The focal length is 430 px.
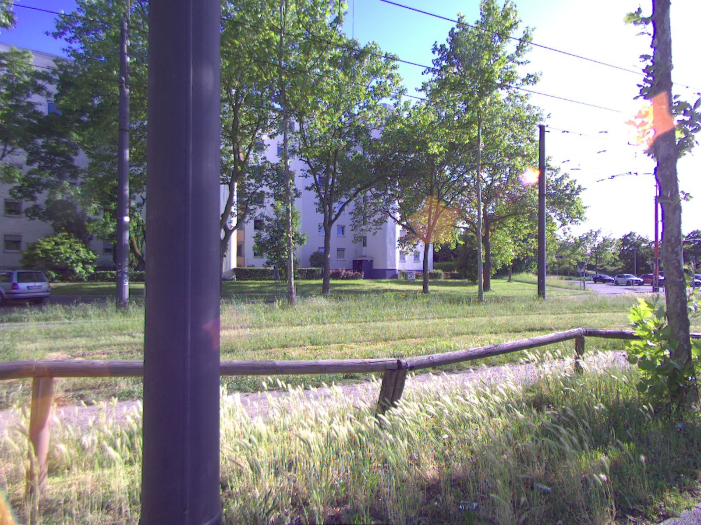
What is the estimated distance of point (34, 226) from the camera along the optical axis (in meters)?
35.8

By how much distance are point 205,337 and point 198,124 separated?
652 centimetres

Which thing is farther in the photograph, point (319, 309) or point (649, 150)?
point (319, 309)

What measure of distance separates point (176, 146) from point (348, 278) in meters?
39.1

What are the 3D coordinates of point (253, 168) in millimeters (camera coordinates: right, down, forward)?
(-5643, -5297, 25279)

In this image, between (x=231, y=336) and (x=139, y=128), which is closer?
(x=139, y=128)

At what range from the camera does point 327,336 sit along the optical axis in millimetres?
8499

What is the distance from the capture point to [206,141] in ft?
6.38

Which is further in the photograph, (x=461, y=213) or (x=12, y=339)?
(x=461, y=213)

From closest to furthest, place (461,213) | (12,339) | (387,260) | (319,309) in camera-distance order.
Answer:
(12,339)
(319,309)
(461,213)
(387,260)

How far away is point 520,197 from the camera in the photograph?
2852 centimetres

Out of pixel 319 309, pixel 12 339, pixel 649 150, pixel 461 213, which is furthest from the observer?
pixel 461 213

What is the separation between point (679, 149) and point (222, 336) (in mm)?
7273

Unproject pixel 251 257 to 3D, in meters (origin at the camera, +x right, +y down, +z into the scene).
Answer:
(-10.65, -0.52, 46.52)

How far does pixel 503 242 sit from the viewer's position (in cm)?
4061

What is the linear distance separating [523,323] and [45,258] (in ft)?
114

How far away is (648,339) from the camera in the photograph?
4.38 meters

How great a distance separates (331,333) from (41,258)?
3250 cm

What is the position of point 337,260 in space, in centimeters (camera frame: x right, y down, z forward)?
(-156, -19, 5282)

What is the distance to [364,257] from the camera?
52113mm

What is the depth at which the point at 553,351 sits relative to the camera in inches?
294

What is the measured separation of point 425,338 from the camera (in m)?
8.42

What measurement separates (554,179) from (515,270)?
37.4 metres
